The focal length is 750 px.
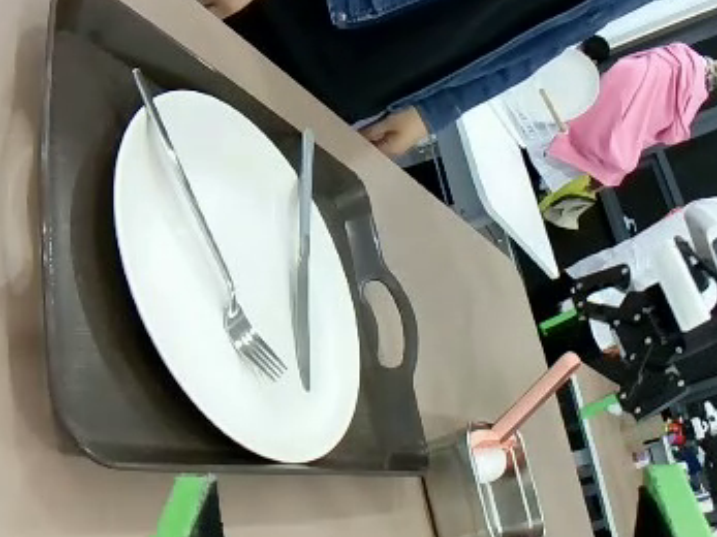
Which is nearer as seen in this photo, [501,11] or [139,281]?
[139,281]

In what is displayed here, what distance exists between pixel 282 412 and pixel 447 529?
24.6 cm

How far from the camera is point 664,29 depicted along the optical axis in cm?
419.3

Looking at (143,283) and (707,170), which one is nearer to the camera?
(143,283)

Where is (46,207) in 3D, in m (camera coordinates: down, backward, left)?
(-0.029, -0.338, 0.150)

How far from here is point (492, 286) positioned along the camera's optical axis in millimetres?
1119

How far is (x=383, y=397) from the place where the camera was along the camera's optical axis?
630mm

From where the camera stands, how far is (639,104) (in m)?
2.458

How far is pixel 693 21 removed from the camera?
13.507ft

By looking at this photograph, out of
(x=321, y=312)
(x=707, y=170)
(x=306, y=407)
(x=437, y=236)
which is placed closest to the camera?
(x=306, y=407)

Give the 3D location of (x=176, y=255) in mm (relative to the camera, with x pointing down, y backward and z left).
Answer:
(-8, -429, 106)

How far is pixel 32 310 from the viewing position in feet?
1.098

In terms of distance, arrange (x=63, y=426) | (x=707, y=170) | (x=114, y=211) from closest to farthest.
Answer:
(x=63, y=426) < (x=114, y=211) < (x=707, y=170)

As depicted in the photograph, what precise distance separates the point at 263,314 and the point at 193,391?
116 millimetres

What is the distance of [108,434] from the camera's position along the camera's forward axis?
34.5cm

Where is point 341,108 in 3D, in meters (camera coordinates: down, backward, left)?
(-0.176, -0.815, 0.020)

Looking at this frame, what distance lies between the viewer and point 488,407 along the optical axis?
35.17 inches

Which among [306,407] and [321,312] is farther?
[321,312]

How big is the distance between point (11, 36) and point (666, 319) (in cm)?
56.8

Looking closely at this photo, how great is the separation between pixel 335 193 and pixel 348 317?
0.486 ft

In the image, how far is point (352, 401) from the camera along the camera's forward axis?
54.1cm

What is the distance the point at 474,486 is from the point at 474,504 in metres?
0.016

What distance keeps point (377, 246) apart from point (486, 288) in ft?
1.380
